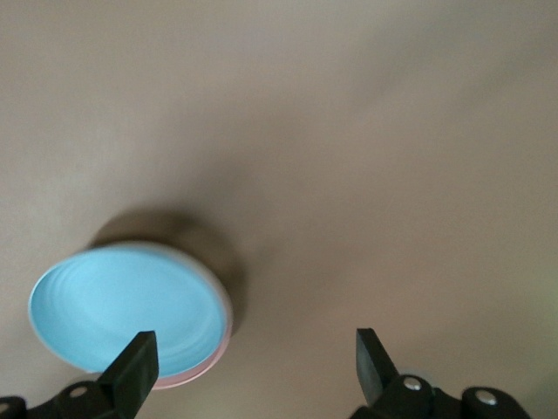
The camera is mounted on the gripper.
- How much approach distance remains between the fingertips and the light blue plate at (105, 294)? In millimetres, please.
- roughly 180 mm
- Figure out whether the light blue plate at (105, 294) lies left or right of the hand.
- left
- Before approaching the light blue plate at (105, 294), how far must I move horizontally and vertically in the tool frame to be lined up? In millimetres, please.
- left by 169 mm, down by 48 mm
